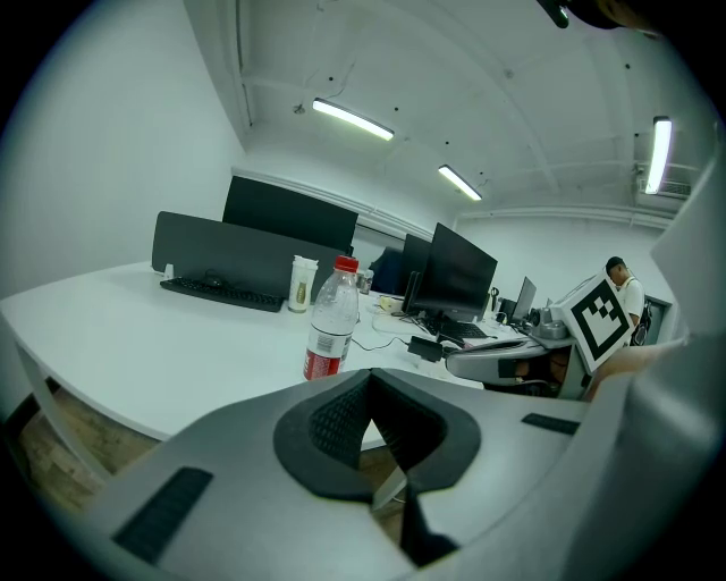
Q: Report the depth value at point (231, 401).
A: 7.1 inches
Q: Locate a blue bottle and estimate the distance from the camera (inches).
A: I can't find the blue bottle in this picture.
Q: Okay, point (361, 286) versus point (372, 194): which one's closer to the camera?
A: point (361, 286)
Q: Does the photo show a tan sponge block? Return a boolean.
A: false
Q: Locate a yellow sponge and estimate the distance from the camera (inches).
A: I'd need a view that shows the yellow sponge, and this one doesn't.
Q: is the bottle near (331, 321) further away than 5 inches from cam
Return a boolean.
A: true
